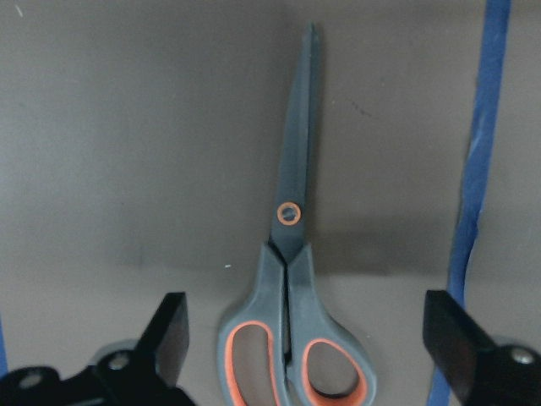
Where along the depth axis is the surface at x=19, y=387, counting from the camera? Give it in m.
0.091 meters
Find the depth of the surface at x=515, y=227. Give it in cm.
18.0 centimeters
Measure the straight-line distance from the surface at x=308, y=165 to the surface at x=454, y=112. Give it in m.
0.068 meters
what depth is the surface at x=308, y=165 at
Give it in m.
0.183 meters
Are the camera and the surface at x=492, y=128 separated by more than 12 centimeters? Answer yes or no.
Yes
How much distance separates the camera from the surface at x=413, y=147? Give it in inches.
7.0 inches
